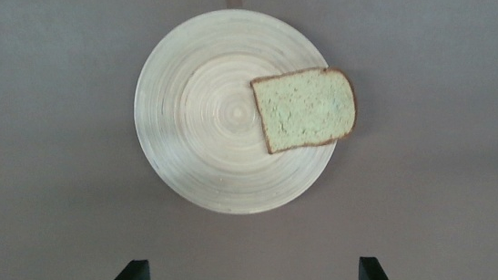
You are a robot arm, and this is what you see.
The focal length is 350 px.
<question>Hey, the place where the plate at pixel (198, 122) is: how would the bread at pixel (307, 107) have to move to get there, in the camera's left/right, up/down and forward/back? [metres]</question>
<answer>left by 0.165 m, down by 0.021 m and forward by 0.044 m</answer>
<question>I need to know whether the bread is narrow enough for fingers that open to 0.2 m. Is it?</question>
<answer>yes</answer>
